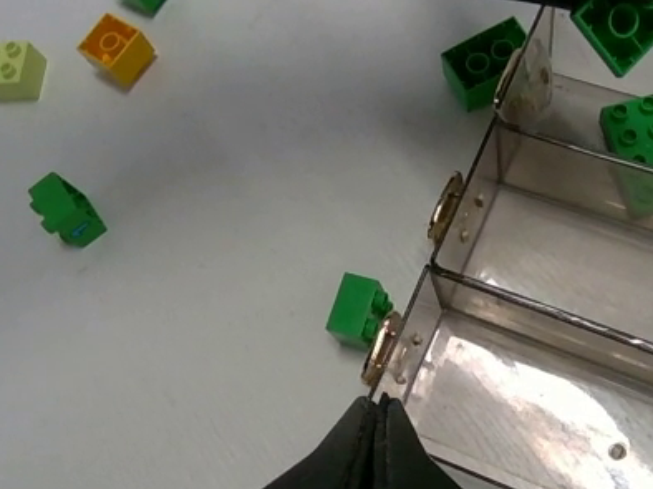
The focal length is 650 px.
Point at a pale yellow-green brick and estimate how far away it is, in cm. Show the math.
Pixel: (12, 70)
Edges: (12, 42), (12, 100)
Size in the image = 100 - 42 = 58 px
Physical size ≈ 3.7 cm
Depth = focal length × physical size / size in the image = 650 × 3.7 / 58 = 41.5 cm
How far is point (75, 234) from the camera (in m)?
0.386
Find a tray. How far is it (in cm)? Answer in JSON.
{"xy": [645, 398], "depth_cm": 32.7}
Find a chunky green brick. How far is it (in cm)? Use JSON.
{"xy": [623, 29], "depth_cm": 26.1}
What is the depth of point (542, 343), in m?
0.341
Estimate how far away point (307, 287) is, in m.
0.370
